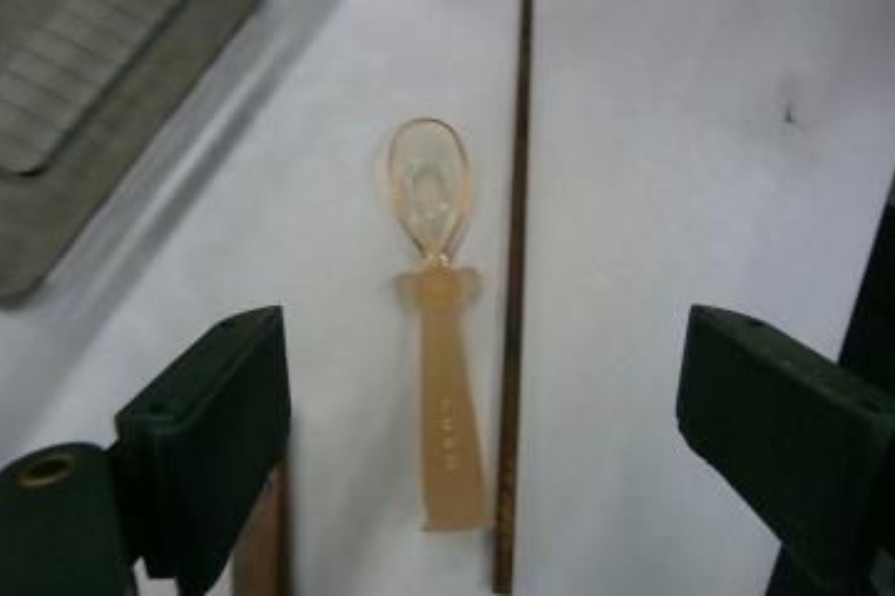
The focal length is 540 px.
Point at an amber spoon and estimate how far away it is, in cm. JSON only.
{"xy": [438, 326], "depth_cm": 16.8}
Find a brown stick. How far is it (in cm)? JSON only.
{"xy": [513, 299], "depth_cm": 18.3}
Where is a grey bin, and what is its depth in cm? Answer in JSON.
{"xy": [48, 117], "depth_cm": 14.3}
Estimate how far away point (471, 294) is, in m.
0.180
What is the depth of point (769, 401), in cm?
7.7
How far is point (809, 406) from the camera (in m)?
0.070
